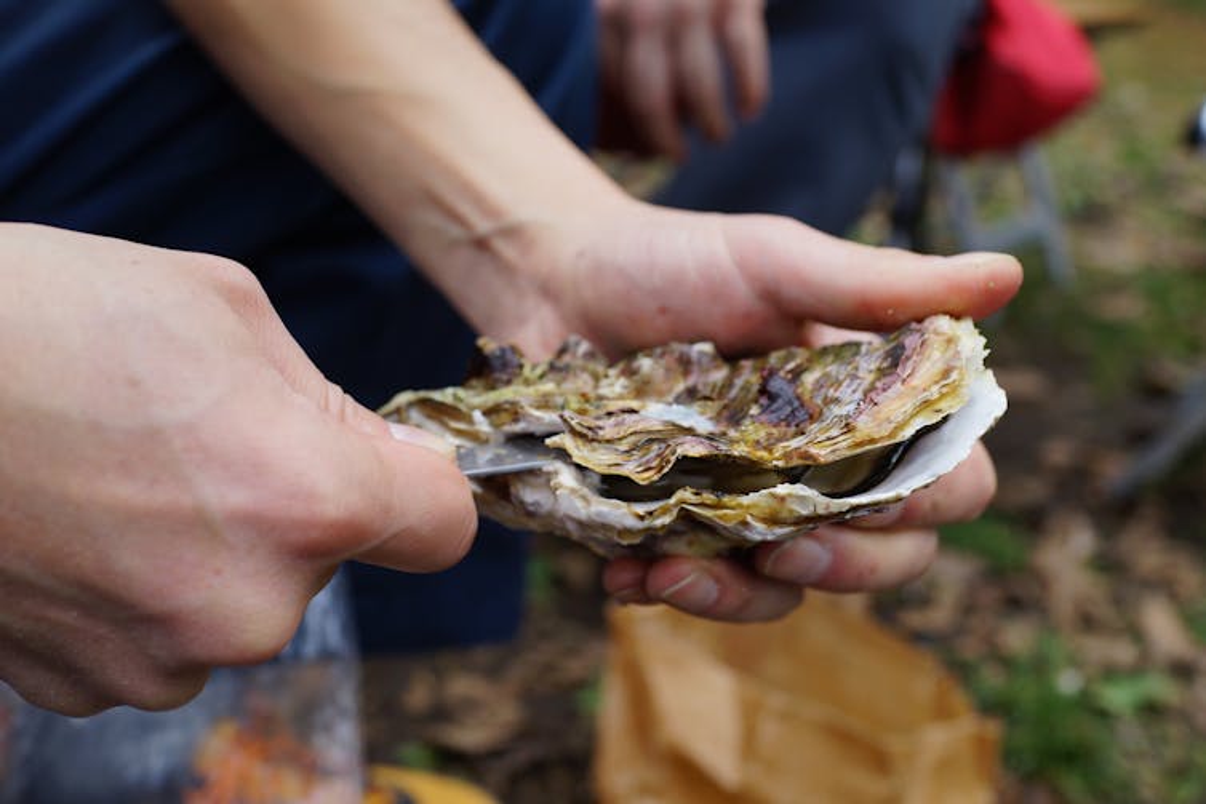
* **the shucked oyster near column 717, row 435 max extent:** 125 millimeters
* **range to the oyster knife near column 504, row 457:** 353 millimeters
